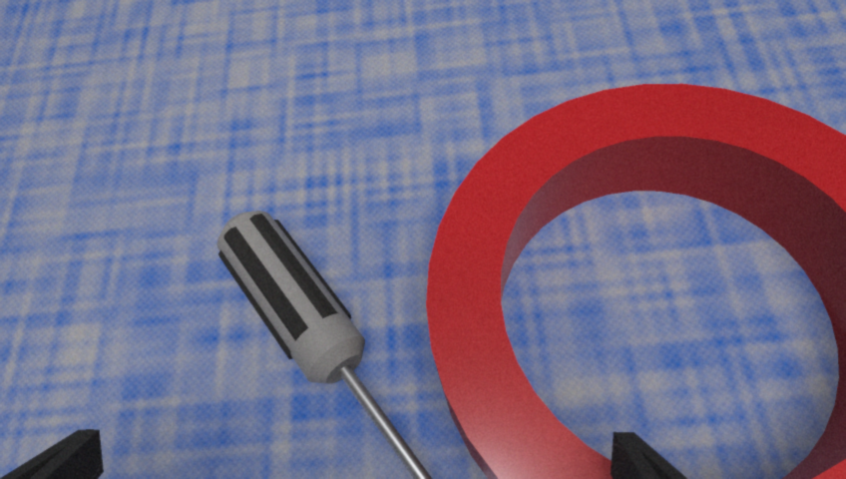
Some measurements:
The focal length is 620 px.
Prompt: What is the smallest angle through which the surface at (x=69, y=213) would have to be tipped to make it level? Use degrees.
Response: Approximately 0 degrees.

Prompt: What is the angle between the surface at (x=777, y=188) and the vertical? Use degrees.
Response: Approximately 0 degrees.

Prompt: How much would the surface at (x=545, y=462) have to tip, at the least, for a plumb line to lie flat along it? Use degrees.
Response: Approximately 90 degrees.

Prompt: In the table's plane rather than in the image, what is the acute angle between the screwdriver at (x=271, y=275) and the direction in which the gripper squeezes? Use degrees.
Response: Approximately 52 degrees.

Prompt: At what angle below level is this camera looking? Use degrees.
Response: Approximately 62 degrees.

